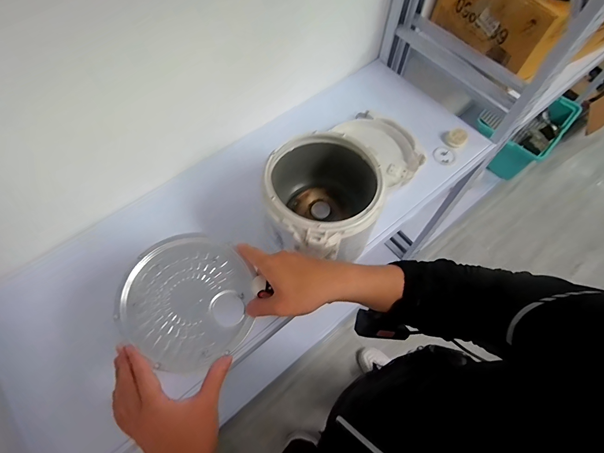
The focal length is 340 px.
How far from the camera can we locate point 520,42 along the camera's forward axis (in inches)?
34.01

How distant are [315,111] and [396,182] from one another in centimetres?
45.4

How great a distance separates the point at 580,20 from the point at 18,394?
121.2 cm

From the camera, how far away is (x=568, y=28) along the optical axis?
69.9 cm

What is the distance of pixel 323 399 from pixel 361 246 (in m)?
1.18

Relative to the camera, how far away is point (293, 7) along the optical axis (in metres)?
0.93

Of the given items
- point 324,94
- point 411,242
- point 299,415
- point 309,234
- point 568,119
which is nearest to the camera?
point 309,234

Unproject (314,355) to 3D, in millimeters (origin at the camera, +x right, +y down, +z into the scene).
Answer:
(57, 591, 1574)

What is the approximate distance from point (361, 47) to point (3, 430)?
1.14 meters

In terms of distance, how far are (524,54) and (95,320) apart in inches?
45.96

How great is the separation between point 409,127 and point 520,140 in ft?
3.45

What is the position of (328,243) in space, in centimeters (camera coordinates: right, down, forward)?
(3.9, 2.5, 50.8)

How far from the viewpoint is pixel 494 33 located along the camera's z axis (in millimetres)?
905

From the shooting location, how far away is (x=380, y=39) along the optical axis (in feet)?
3.16

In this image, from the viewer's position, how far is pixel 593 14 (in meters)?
0.63

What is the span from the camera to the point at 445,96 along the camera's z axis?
3.388 feet

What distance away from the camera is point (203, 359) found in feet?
1.40

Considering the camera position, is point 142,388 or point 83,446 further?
point 83,446

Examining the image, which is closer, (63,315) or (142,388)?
(142,388)

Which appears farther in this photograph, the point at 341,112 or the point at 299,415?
the point at 299,415

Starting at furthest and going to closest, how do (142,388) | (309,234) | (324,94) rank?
(324,94)
(309,234)
(142,388)

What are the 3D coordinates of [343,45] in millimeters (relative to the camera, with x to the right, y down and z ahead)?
(120, -524, 995)

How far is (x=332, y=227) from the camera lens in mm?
511
